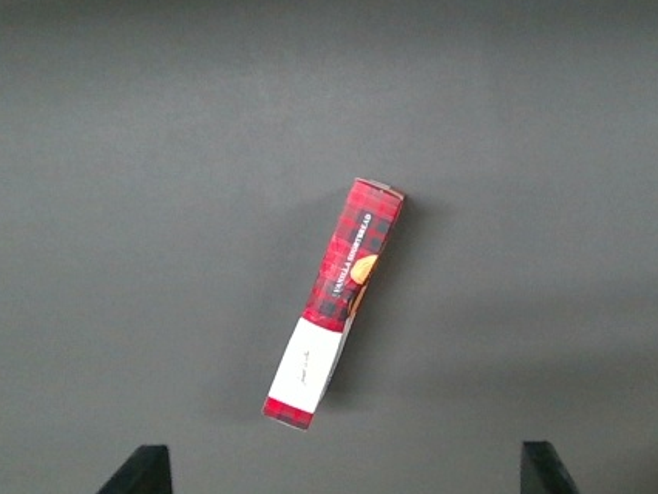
Q: the depth at the spot at column 311, row 343?
A: 48.7 centimeters
Q: What's the camera depth reading for the spot at column 237, row 144?
A: 55.8 centimeters
Q: The spot at column 311, row 343 from the spot at column 85, row 266, distance?
A: 24.5 centimeters
Q: Distance of the spot at column 85, row 266 from camera < 30 centimeters? (Y/N)
A: N
Q: What's the camera's distance to the spot at column 379, row 426?
A: 57.1 centimeters
Q: Can you tell how far the spot at column 383, row 17 is from the camera?
A: 52.9 centimeters
Q: distance from camera to the spot at column 161, row 232?
A: 57.6 centimeters
Q: Work out how far the spot at column 260, row 437 is from the camera's viewpoint.
A: 58.7 centimeters
